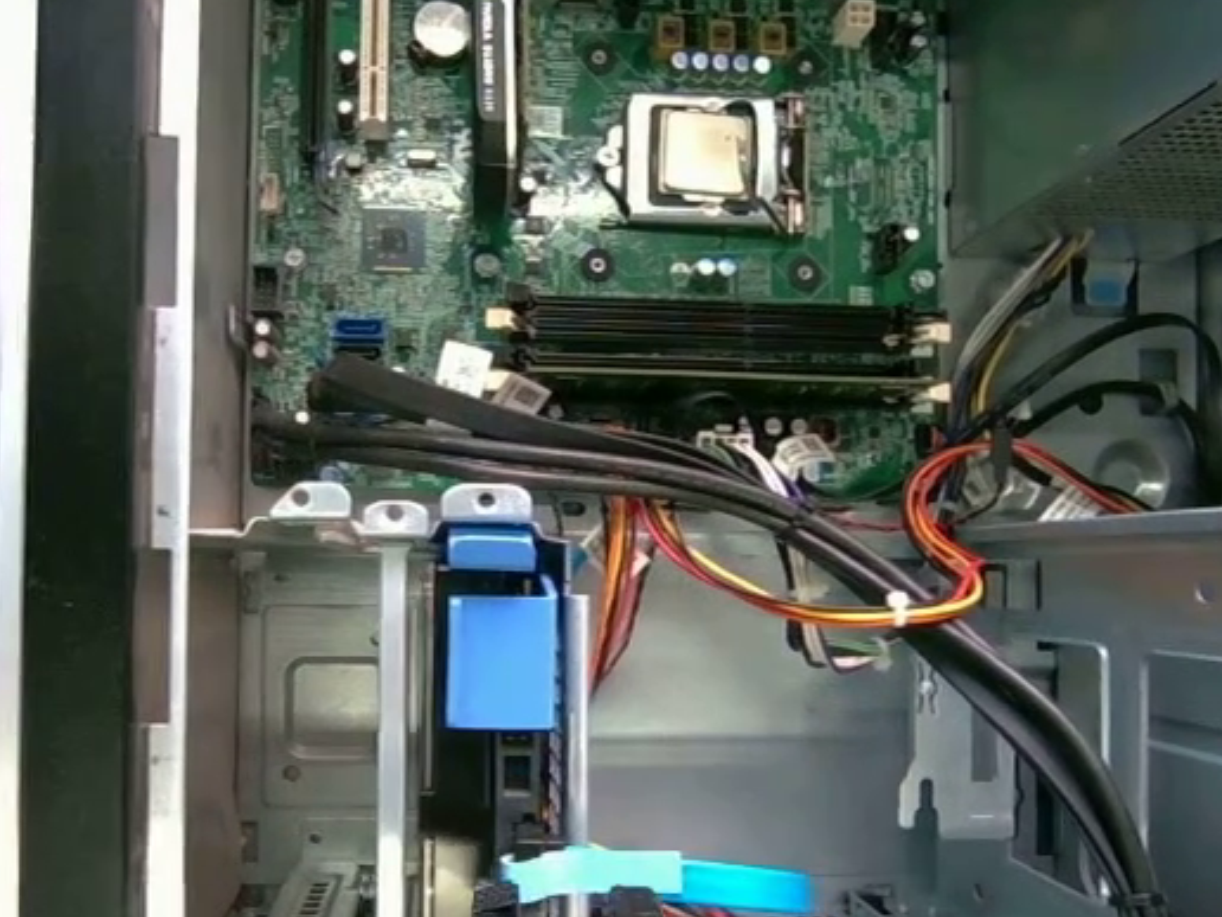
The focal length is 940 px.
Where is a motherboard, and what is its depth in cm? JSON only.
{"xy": [640, 200], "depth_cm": 32.5}
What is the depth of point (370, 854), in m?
0.33
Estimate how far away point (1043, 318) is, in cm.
34.5
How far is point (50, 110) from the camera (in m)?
0.16
